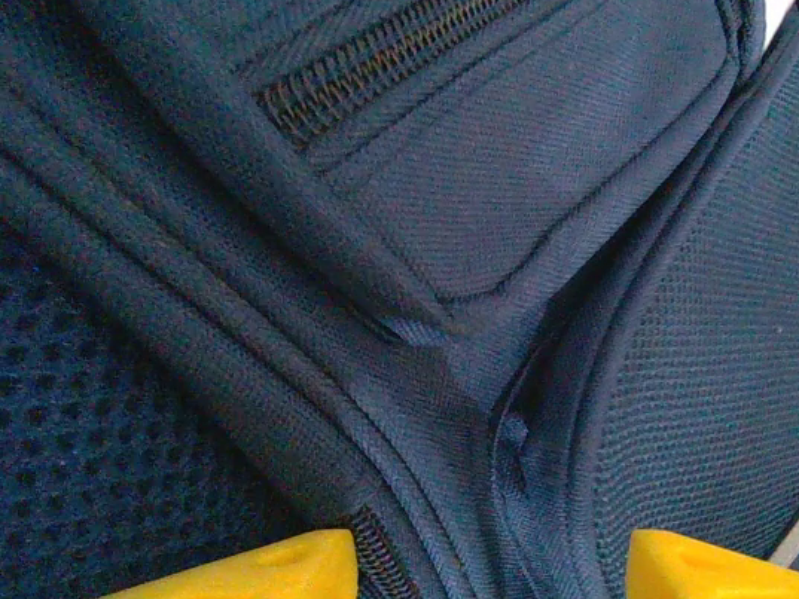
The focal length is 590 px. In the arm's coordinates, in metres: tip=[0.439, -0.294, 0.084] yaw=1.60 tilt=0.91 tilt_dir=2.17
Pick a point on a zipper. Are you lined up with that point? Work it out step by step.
Zipper: at (378, 559)
Spot straight below the gripper: (426, 538)
Error right in the picture ≈ -0.009 m
Error up in the picture ≈ -0.002 m
Picture right, in the arm's axes = (cos(yaw), sin(yaw)) = (cos(1.60), sin(1.60)) = (-0.029, 1.000)
Picture up, in the arm's axes = (-sin(yaw), cos(yaw)) = (-1.000, -0.029)
Move = error right * picture right + error up * picture up = -0.009 * (-0.029, 1.000) + (-0.002) * (-1.000, -0.029) = (0.002, -0.009) m
Goal = tip + move = (0.439, -0.294) + (0.002, -0.009) = (0.441, -0.303) m
Distance to move = sqrt(0.002^2 + (-0.009)^2) = 0.009 m
Lined up (within 0.02 m)? 0.009 < 0.02, so yes
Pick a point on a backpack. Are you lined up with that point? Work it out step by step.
Backpack: at (551, 344)
Spot straight below the gripper: (426, 538)
Error right in the picture ≈ 0.041 m
Error up in the picture ≈ 0.034 m
Picture right, in the arm's axes = (cos(yaw), sin(yaw)) = (cos(1.60), sin(1.60)) = (-0.029, 1.000)
Picture up, in the arm's axes = (-sin(yaw), cos(yaw)) = (-1.000, -0.029)
Move = error right * picture right + error up * picture up = 0.041 * (-0.029, 1.000) + 0.034 * (-1.000, -0.029) = (-0.035, 0.040) m
Goal = tip + move = (0.439, -0.294) + (-0.035, 0.040) = (0.404, -0.254) m
Distance to move = sqrt((-0.035)^2 + 0.040^2) = 0.053 m
Lined up (within 0.02 m)? 0.053 >= 0.02, so no
